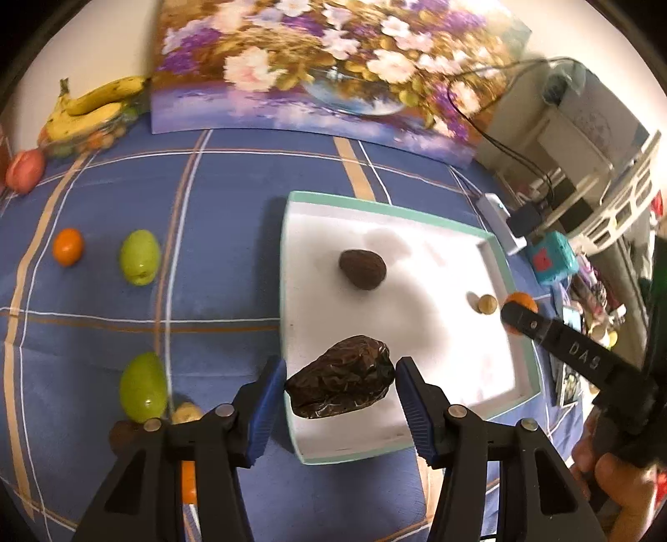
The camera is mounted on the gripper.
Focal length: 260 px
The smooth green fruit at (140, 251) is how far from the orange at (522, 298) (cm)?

30.7

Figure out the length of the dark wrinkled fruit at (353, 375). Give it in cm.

4.7

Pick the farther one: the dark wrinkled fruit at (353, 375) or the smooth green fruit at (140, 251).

smooth green fruit

